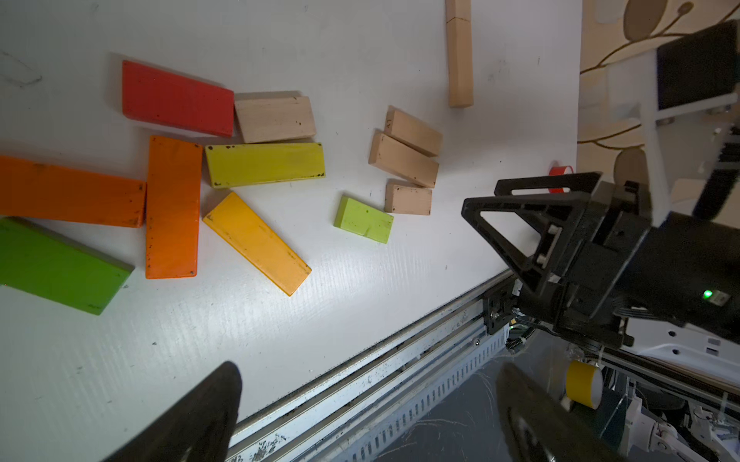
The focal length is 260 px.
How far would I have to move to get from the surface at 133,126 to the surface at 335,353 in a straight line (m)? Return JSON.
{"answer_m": 0.243}
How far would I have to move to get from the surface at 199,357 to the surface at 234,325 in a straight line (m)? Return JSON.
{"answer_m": 0.031}
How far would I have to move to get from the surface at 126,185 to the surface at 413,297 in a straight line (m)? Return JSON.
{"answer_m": 0.285}
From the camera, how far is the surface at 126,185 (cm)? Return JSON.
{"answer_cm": 15.9}
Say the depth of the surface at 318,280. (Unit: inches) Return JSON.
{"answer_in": 9.9}
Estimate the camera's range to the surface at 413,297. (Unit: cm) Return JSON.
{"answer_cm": 32.5}
